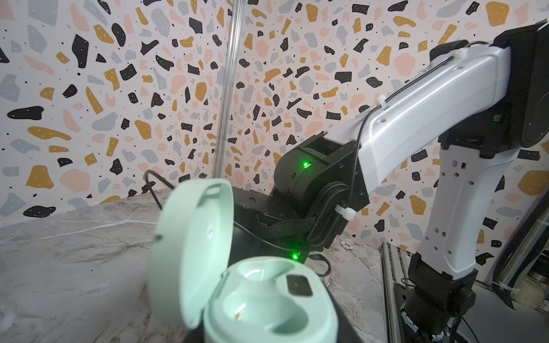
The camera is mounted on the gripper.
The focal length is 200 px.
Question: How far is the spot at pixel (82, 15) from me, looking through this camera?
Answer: About 42.6 cm from the camera.

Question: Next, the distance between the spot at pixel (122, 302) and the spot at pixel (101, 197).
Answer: I'd say 37.1 cm.

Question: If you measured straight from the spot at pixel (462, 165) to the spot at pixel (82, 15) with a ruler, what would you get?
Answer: I'd say 74.0 cm.

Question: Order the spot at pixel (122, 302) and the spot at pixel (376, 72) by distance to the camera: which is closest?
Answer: The spot at pixel (122, 302) is the nearer one.

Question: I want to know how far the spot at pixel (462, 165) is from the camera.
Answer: Its depth is about 28.4 cm.

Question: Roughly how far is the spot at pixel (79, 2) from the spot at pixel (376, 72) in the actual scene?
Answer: 76.7 cm

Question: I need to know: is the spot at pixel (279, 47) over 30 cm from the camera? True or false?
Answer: True.

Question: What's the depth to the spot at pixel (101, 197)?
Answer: The spot at pixel (101, 197) sits about 54.4 cm away.

